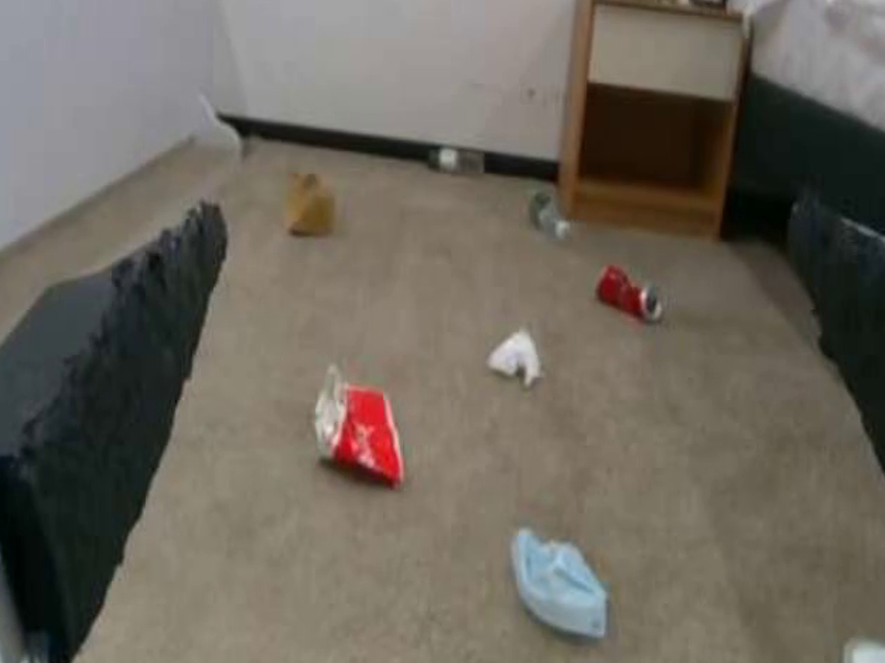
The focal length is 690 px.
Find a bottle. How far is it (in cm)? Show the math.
Location: (453, 161)
Edge pixels: (429, 160), (484, 160)
Apparent size = 484 − 429 = 55 px
True size ≈ 16.6 cm
Distance from the camera = focal length × true size ÷ apparent size = 690 × 16.6 ÷ 55 = 208.3 cm
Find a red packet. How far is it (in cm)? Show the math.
Location: (354, 419)
Edge pixels: (315, 406), (399, 440)
Apparent size = √((399 − 315)² + (440 − 406)²) = 91 px
True size ≈ 11.5 cm
Distance from the camera = focal length × true size ÷ apparent size = 690 × 11.5 ÷ 91 = 87.2 cm
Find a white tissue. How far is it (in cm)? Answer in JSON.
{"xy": [515, 355], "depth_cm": 107.7}
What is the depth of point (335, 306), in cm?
122.5
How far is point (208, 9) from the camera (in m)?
2.038
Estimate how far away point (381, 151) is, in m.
2.099
